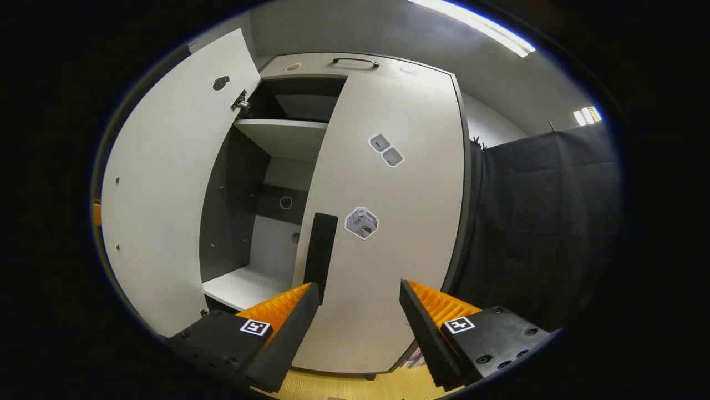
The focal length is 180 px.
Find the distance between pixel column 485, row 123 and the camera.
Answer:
1099 millimeters.
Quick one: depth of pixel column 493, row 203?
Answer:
844 millimeters.
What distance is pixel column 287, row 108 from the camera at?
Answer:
475 millimeters.
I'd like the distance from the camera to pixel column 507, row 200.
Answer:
748 millimeters.
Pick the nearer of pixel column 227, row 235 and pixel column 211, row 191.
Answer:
Pixel column 211, row 191.
